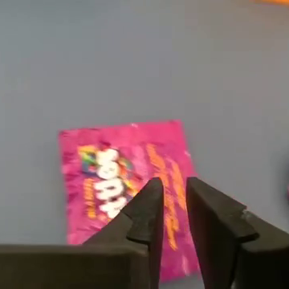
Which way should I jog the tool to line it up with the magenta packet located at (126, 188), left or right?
left
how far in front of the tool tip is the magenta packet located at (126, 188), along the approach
1.0 inches
